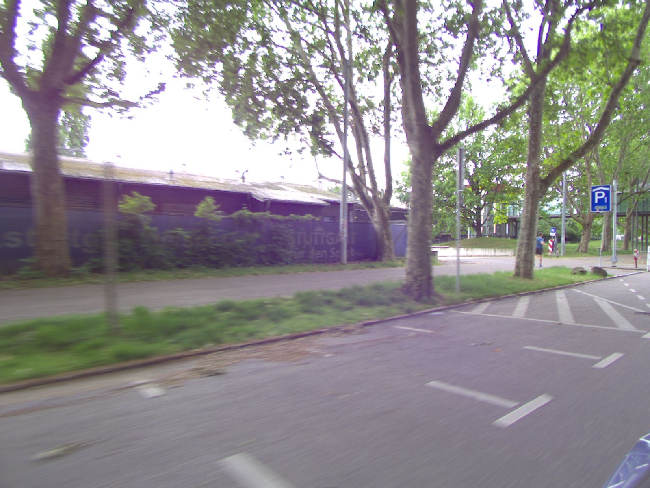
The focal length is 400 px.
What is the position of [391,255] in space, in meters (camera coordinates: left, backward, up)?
(-3.32, -20.25, -0.57)

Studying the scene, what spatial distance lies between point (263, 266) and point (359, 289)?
5.93 m

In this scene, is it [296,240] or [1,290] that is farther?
[296,240]

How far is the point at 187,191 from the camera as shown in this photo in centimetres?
2005

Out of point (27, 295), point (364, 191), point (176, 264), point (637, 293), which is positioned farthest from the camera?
point (364, 191)

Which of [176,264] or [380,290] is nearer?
[380,290]

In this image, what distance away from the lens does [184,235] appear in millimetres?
14976

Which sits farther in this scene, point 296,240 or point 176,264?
point 296,240

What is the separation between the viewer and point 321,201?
23.2 meters

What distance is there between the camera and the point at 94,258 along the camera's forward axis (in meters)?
13.1

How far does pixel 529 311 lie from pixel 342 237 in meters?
10.1

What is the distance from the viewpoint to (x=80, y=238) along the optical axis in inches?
509

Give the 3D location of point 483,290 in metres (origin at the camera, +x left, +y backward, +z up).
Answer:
(-4.72, -11.97, -1.32)

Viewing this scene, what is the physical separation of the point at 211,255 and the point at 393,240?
369 inches

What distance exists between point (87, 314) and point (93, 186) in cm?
1259

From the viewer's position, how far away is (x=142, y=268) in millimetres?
14075

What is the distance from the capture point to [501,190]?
3972cm

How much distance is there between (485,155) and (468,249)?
8188mm

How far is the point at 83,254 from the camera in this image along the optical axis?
13.0 m

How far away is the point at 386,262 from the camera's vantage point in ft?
62.5

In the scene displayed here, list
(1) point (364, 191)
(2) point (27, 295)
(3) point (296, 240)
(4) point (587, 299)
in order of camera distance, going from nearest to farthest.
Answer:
(2) point (27, 295) → (4) point (587, 299) → (3) point (296, 240) → (1) point (364, 191)

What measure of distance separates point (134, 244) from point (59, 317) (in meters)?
7.28

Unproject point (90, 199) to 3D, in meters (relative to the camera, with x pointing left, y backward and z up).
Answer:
(9.99, -17.29, 1.81)
